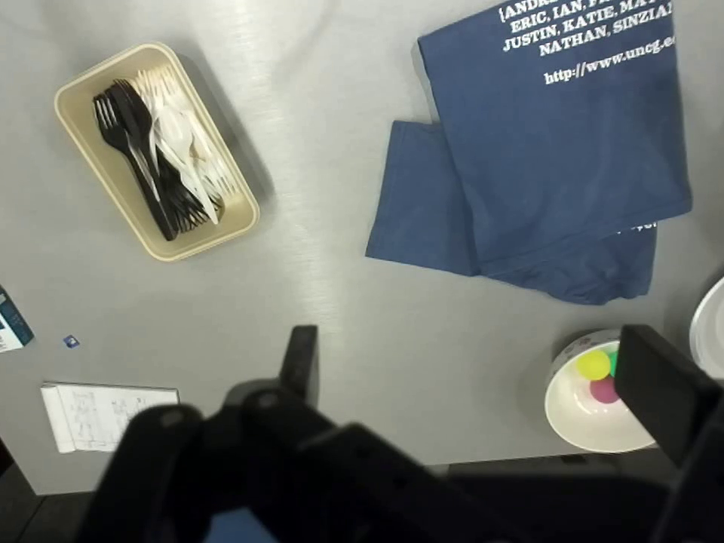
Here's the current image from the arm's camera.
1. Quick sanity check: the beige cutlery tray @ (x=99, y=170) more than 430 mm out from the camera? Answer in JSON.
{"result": true}
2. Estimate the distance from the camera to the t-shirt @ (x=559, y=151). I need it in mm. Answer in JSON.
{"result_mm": 604}
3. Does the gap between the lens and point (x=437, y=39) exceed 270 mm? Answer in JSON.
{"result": true}
